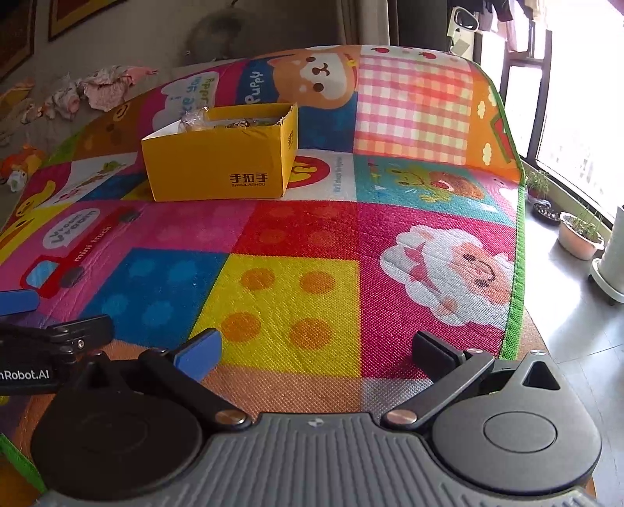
> Is point x=133, y=223 or point x=105, y=183 the nearer one?
Point x=133, y=223 is closest.
> Is point x=522, y=207 or point x=480, y=370 the nearer one?
Point x=480, y=370 is closest.
> Is point x=346, y=397 or point x=112, y=200 the nearer one?
Point x=346, y=397 is closest.
> So how far away from us is point x=332, y=197 in this picture?
Roughly 29.7 cm.
> dist point x=332, y=197 to point x=522, y=207?
Looks like 25.8 cm.
> I want to know how far point x=133, y=223 is from point x=346, y=397.
That's roughly 26.6 cm.
